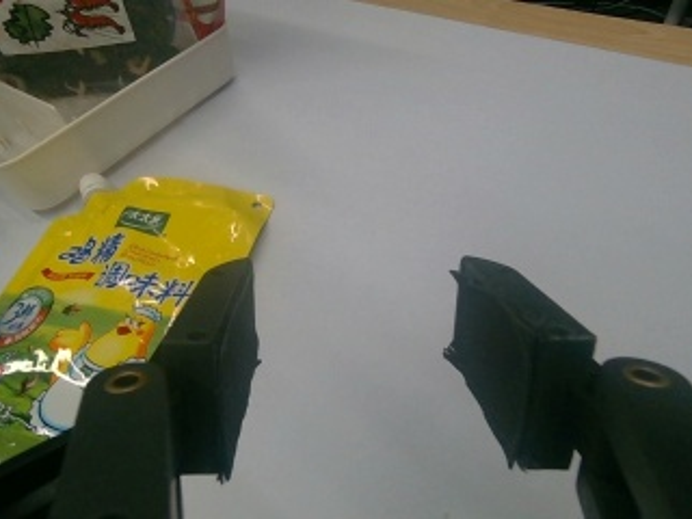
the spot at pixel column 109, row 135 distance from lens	0.34 m
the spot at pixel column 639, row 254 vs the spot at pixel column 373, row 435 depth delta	0.05 m
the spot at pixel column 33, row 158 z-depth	0.30 m
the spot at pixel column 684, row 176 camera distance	0.29 m
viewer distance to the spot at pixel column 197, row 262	0.28 m
